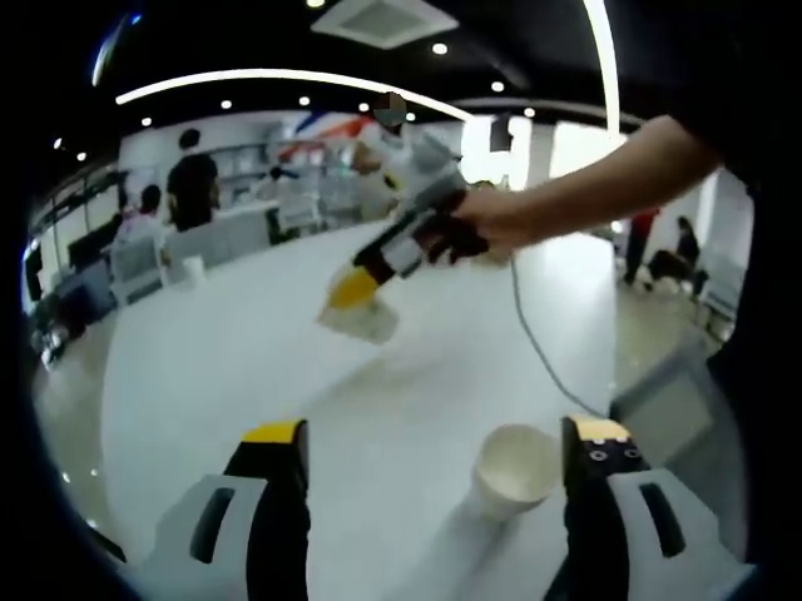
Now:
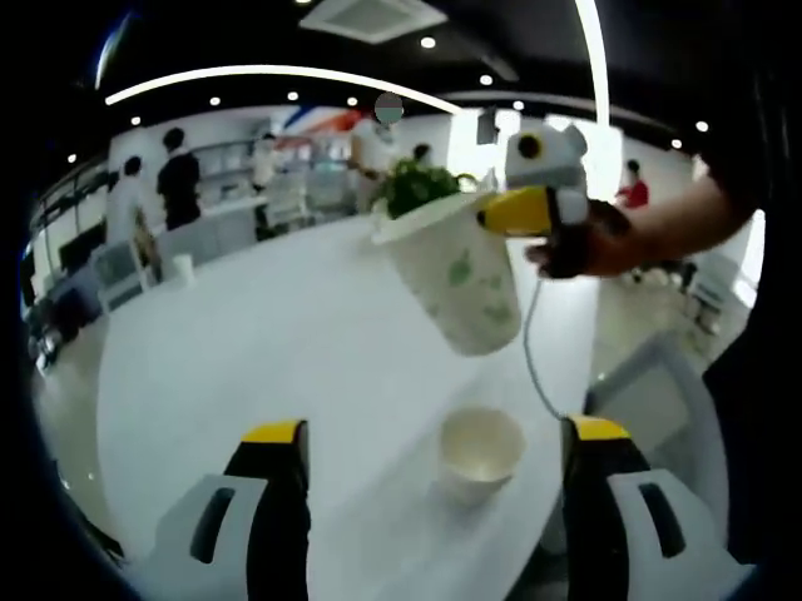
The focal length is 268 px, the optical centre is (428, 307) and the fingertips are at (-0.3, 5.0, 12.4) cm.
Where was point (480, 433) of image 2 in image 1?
[518, 453]
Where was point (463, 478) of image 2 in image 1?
[498, 497]
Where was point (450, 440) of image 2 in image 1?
[487, 458]
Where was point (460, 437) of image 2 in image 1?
[497, 456]
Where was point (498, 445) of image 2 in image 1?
[537, 464]
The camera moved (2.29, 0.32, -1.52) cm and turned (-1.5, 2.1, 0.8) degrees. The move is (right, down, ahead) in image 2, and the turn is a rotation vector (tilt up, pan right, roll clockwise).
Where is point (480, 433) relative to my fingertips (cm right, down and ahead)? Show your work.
Same point in image 1: (518, 453)
Lens distortion: too large to triangulate
Estimated depth ≈ 20.6 cm
Right of the camera ≈ 4.4 cm
Down from the camera ≈ 10.7 cm
Offset = (right, down, depth) - fingertips = (4.4, 10.7, 20.6) - (-0.3, 5.0, 12.4) = (4.7, 5.7, 8.2) cm
Between the fingers? no
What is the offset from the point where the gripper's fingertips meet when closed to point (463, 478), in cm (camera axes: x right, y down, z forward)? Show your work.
Same point in image 1: (498, 497)
Lens distortion: too large to triangulate
Estimated depth ≈ 17.1 cm
Right of the camera ≈ 2.7 cm
Down from the camera ≈ 12.9 cm
Offset = (right, down, depth) - fingertips = (2.7, 12.9, 17.1) - (-0.3, 5.0, 12.4) = (3.0, 7.9, 4.7) cm
Between the fingers? no
